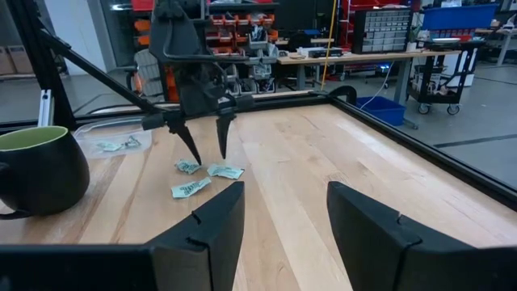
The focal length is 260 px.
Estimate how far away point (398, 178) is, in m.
0.407
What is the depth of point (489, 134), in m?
2.442
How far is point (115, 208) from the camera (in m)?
0.370
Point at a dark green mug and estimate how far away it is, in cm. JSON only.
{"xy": [44, 164], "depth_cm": 32.3}
